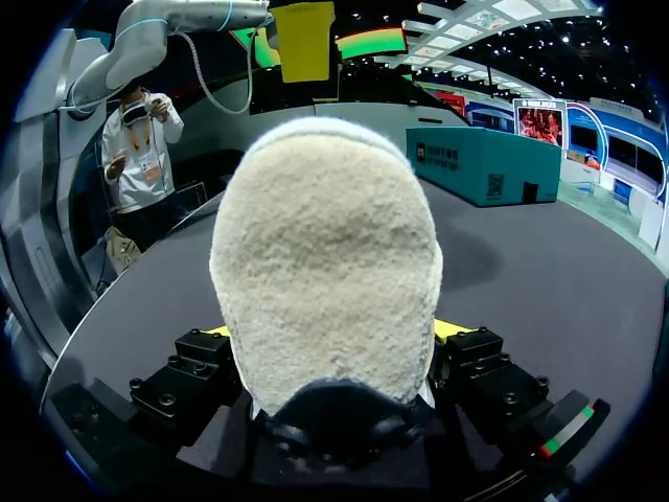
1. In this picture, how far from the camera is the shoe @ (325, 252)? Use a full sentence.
Relative to the camera, the shoe @ (325, 252) sits at a depth of 5 cm.
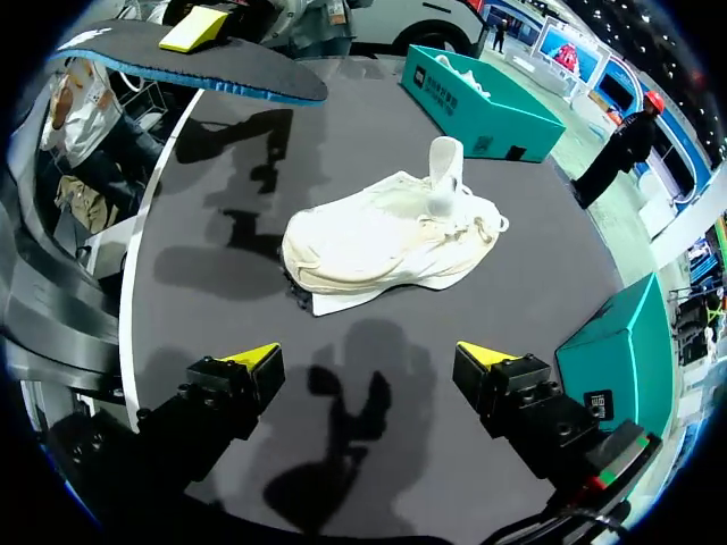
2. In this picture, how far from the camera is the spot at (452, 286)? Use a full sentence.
Relative to the camera, the spot at (452, 286) sits at a depth of 30 cm.
